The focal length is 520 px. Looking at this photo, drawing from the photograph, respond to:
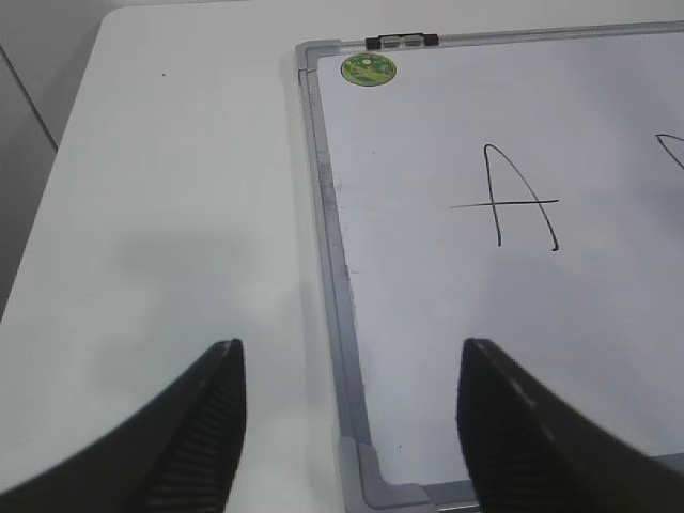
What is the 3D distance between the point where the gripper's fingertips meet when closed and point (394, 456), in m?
0.193

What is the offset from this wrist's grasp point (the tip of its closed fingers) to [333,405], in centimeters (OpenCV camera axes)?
(-0.7, 6.6, 19.0)

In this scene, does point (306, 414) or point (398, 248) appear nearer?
point (306, 414)

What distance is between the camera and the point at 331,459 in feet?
0.955

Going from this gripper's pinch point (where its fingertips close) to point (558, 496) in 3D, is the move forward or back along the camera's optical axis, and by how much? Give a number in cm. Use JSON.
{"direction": "back", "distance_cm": 5.1}

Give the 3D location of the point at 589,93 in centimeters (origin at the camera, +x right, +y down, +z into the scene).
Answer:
(23.4, -13.8, 50.3)

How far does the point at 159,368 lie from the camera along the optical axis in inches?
12.80

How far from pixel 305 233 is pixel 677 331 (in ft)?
0.840

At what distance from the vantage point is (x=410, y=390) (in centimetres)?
31.4

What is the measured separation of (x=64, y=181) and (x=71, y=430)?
0.213m

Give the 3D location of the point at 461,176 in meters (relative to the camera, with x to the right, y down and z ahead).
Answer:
(0.097, -0.051, 0.430)

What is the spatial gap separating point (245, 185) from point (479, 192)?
188 mm

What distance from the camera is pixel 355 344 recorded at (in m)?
0.333

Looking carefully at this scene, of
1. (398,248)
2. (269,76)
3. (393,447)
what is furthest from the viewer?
(269,76)

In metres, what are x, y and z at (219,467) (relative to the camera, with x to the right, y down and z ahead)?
(-0.023, 0.043, 0.100)

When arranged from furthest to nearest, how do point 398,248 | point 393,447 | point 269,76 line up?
1. point 269,76
2. point 398,248
3. point 393,447

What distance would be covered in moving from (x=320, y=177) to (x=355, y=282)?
0.107 meters

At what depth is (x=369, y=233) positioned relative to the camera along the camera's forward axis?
0.391 meters

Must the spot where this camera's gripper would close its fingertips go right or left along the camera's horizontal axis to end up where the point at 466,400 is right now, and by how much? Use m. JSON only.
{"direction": "right", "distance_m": 0.024}

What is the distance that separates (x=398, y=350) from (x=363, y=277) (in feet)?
0.194

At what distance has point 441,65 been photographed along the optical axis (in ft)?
1.750

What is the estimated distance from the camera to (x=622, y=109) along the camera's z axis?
48.7 cm

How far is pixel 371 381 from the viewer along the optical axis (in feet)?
1.042

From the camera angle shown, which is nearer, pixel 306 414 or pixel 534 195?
pixel 306 414

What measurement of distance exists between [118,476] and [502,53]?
56.2 cm

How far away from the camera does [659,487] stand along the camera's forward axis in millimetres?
65

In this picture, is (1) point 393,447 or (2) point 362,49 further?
(2) point 362,49
